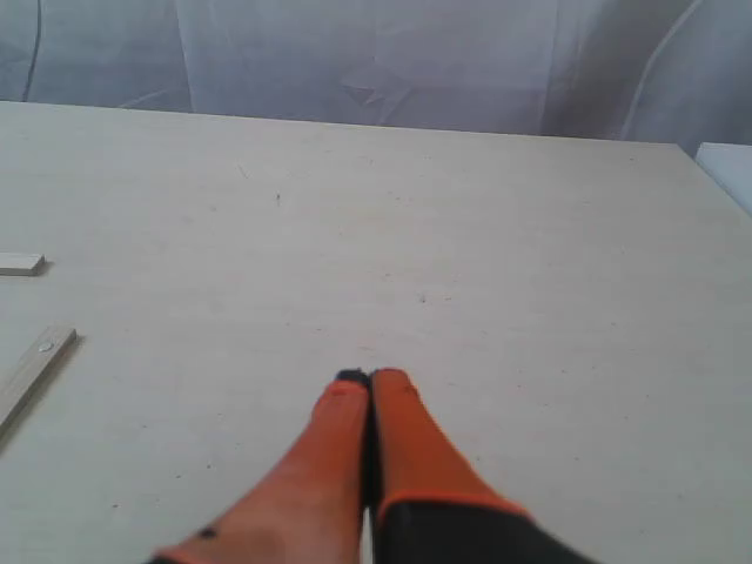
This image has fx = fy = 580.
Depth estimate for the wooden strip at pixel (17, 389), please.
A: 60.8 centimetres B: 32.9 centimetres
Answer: B
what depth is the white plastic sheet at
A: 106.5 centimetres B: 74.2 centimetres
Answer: B
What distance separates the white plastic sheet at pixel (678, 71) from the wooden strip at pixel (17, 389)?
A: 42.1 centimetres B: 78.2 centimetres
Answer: B
